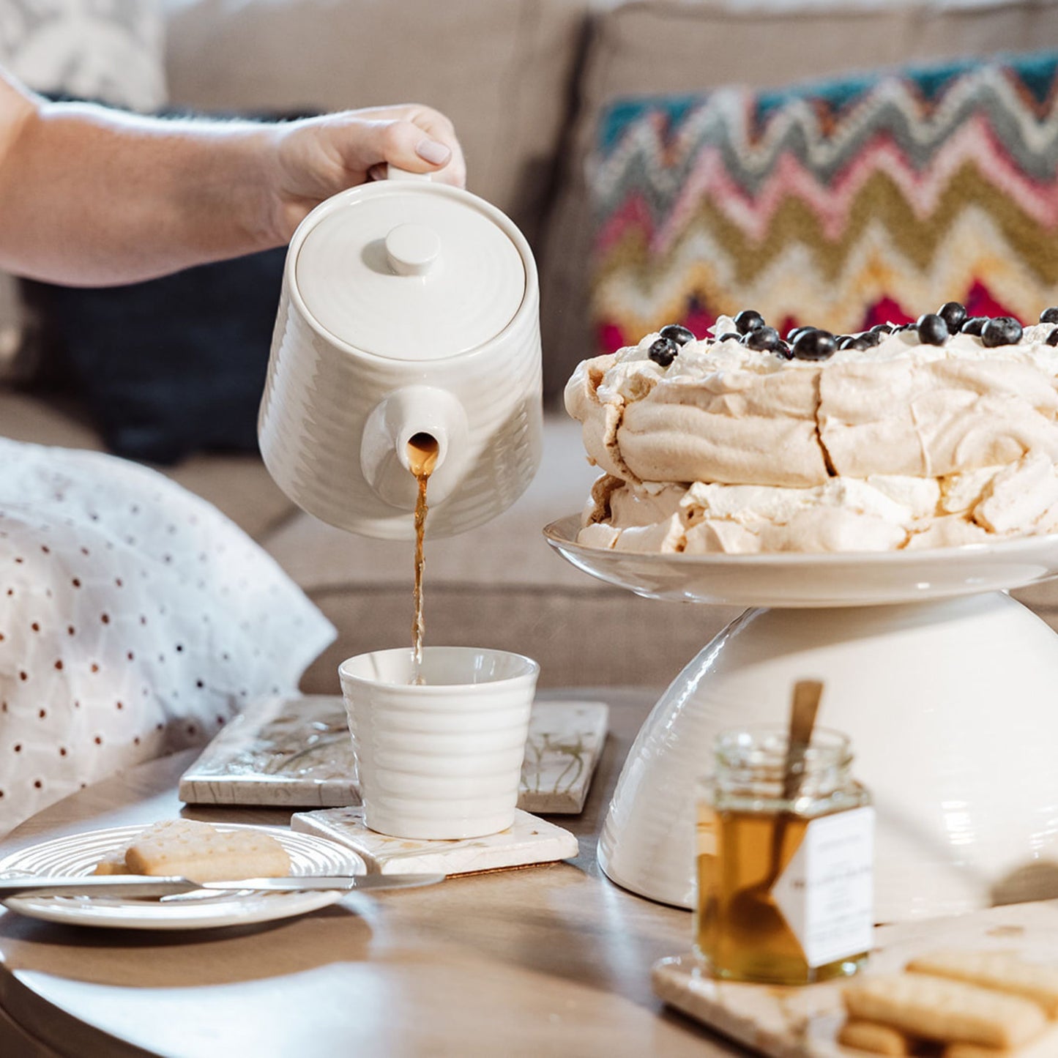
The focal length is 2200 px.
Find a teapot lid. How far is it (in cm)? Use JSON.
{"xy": [408, 270], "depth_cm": 98.0}
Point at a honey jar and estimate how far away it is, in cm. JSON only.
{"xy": [783, 860], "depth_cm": 78.2}
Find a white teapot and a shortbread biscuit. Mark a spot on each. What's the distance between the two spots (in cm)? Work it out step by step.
White teapot: at (404, 358), depth ≈ 97.6 cm
Shortbread biscuit: at (945, 1010), depth ≈ 75.4 cm
Difference in the image plane ≈ 31.1 cm
Depth difference = 97.6 − 75.4 = 22.2 cm
Total distance = √(difference in the image plane² + depth difference²) = √(31.1² + 22.2²) = 38.2 cm
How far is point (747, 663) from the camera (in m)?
0.932
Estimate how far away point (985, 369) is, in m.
0.869
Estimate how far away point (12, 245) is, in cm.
143.7
